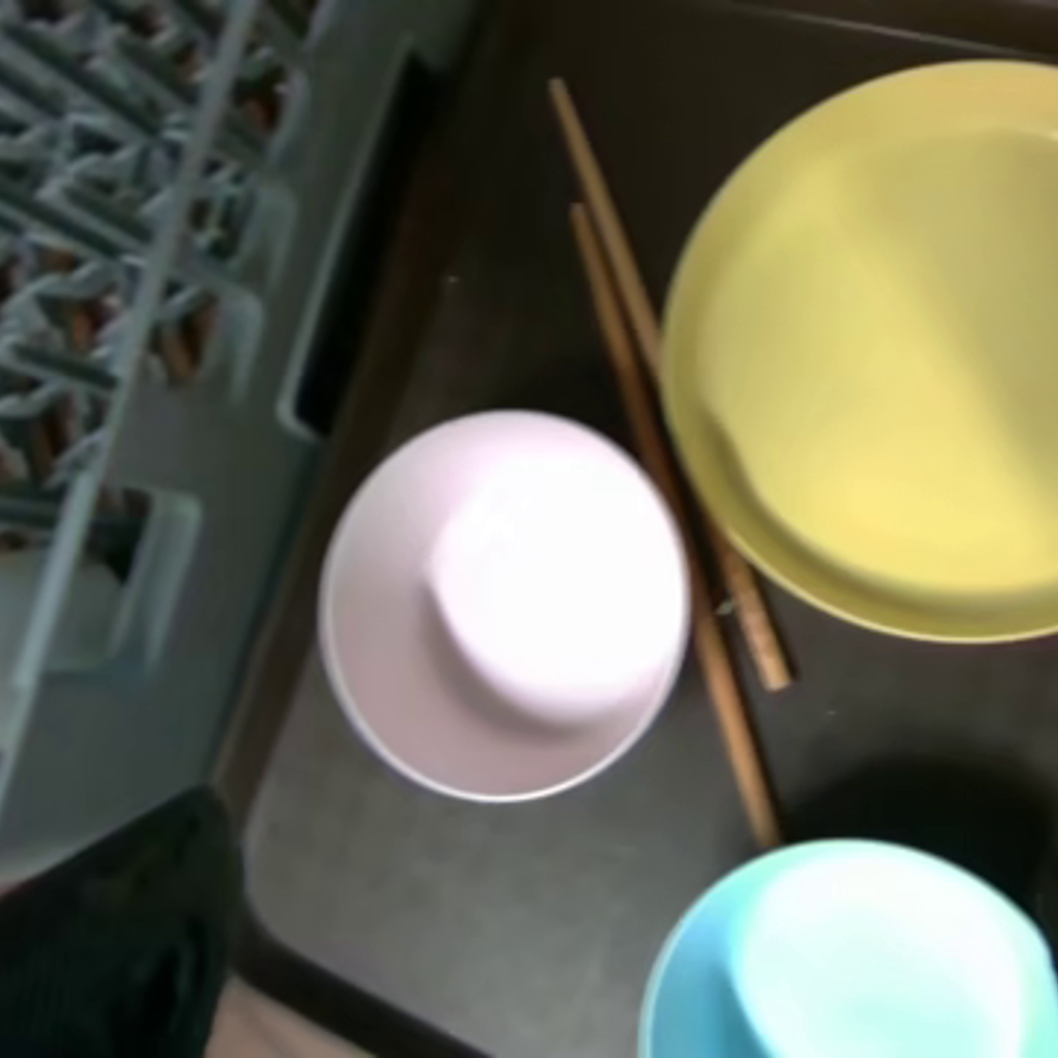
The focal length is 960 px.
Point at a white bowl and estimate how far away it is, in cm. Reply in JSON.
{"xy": [504, 601], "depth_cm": 33.8}
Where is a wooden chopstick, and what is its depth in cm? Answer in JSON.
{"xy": [739, 577], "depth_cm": 31.6}
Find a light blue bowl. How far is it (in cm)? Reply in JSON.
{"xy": [850, 950], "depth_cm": 29.6}
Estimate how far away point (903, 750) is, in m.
0.301
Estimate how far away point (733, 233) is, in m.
0.324
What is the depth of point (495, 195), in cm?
36.4
